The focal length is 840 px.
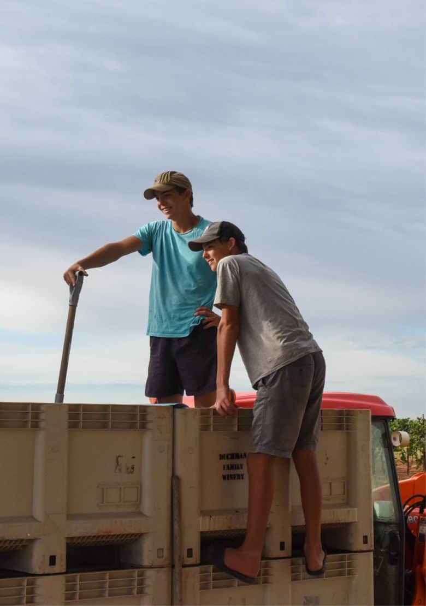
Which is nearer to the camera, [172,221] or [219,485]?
[219,485]

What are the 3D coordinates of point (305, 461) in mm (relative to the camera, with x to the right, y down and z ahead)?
(490, 838, 4430)

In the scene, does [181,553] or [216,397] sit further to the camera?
[216,397]

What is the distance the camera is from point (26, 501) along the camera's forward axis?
3.82 meters

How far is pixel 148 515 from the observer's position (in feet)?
13.4

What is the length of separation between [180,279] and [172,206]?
1.62 feet

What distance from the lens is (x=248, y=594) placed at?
4.31 m

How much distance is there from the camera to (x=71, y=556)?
168 inches

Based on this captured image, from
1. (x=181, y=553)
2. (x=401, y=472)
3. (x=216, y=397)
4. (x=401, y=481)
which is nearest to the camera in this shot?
(x=181, y=553)

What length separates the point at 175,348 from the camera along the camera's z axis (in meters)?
5.09

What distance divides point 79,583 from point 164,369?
158cm

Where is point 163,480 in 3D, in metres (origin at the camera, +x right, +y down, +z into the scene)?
(-0.24, 0.87, 4.10)

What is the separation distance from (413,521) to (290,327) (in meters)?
2.87

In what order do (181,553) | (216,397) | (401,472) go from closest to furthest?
(181,553), (216,397), (401,472)

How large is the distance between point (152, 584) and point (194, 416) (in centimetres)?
84

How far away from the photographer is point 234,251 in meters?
4.66

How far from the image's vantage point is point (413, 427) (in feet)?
107

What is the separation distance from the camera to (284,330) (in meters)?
4.38

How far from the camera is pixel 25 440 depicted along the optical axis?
384 centimetres

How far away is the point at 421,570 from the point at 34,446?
346 centimetres

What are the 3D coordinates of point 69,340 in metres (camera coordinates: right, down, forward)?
(-0.87, 0.23, 5.04)

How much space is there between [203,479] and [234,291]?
0.98 metres

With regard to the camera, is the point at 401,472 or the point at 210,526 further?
the point at 401,472
